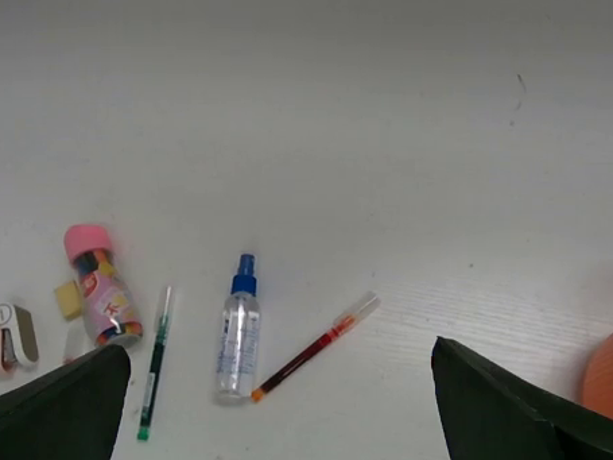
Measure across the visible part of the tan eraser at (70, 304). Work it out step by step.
Real size ~ 3.5 cm
Opposite edges: (64, 284), (75, 318)
Size in pixels = sqrt((75 - 64)**2 + (318 - 284)**2) = 36 px
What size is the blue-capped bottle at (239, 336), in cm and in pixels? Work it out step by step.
Real size ~ 12.9 cm
Opposite edges: (233, 399), (248, 254)
Size in pixels = sqrt((248 - 233)**2 + (399 - 254)**2) = 146 px
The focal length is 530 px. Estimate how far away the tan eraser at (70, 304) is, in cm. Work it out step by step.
Depth = focal length * real size / size in pixels = 530 * 3.5 / 36 = 51.5 cm
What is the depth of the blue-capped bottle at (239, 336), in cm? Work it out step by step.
Depth = focal length * real size / size in pixels = 530 * 12.9 / 146 = 46.8 cm
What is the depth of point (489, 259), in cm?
47.3
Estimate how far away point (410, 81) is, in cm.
54.4
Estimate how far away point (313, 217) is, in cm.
51.1
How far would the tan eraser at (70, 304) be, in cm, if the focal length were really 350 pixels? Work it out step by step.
Depth = focal length * real size / size in pixels = 350 * 3.5 / 36 = 34.0 cm
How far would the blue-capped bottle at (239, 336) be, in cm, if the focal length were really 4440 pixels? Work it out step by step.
Depth = focal length * real size / size in pixels = 4440 * 12.9 / 146 = 392.3 cm
